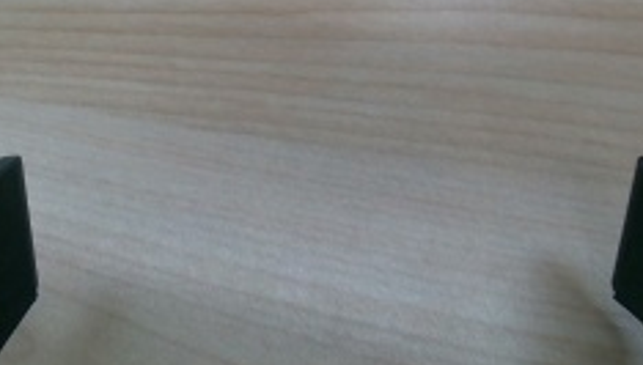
Of the two, pixel (611, 316) and pixel (295, 42), which one is farther back? Answer in a sentence. Pixel (295, 42) is the more distant one.
Pixel (26, 229) is how far from the camera? Answer in a sentence. The depth is 8.2 cm.
Give me the range from the camera to pixel (20, 56). Tell me briefly. 12.9 cm.
Looking at this photo, what's the depth of pixel (567, 327)? Tell me briefly. Estimated at 10.6 cm.
Please give distance of pixel (380, 144) from pixel (567, 327). Tell me briefly. 4.6 cm or so.
how far away is pixel (380, 144) from the camera in this shot
Answer in a sentence. It's roughly 12.1 cm from the lens.
